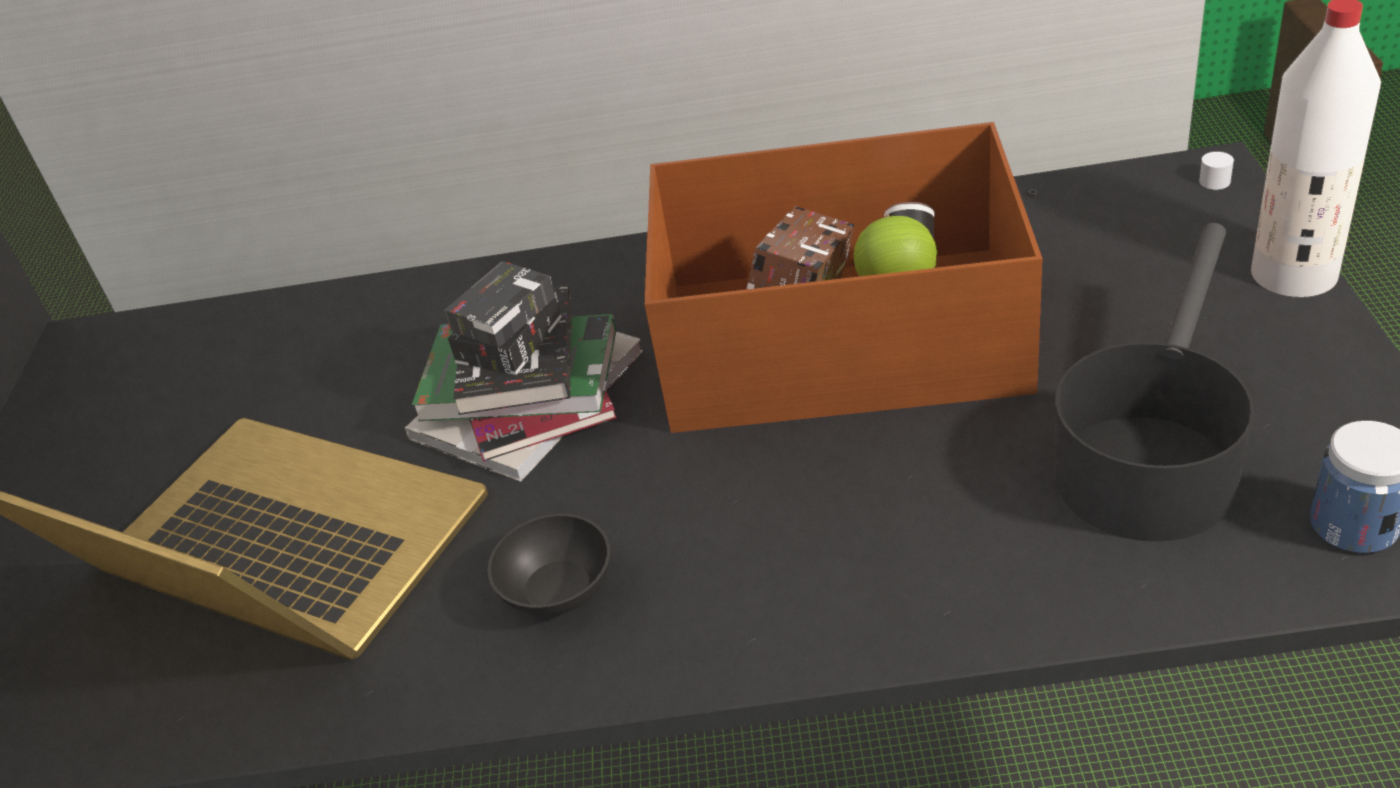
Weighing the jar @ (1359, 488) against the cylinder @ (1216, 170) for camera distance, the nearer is the jar.
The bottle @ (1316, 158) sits 1.32 meters from the camera.
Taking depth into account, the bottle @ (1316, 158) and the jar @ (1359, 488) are 0.38 meters apart.
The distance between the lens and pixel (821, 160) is 1.48 meters.
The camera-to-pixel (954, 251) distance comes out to 1.56 meters.
